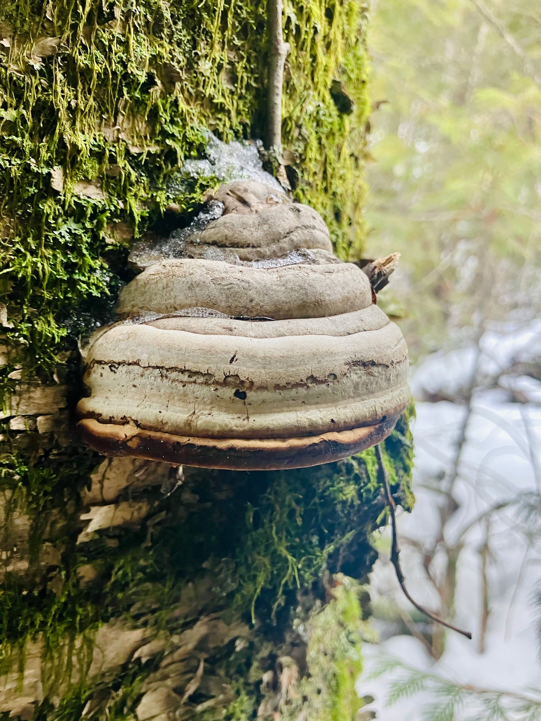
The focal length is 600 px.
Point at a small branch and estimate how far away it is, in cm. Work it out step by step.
Position in the image: (397, 551)
Endpoints: (376, 445), (470, 639)
Span in pixels = √((470 - 376)² + (639 - 445)²) = 216 px
True span ≈ 10.5 cm
Depth = focal length × true span / span in pixels = 600 × 10.5 / 216 = 29.2 cm
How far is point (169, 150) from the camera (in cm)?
24.2
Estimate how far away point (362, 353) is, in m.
0.205
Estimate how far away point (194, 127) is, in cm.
25.1
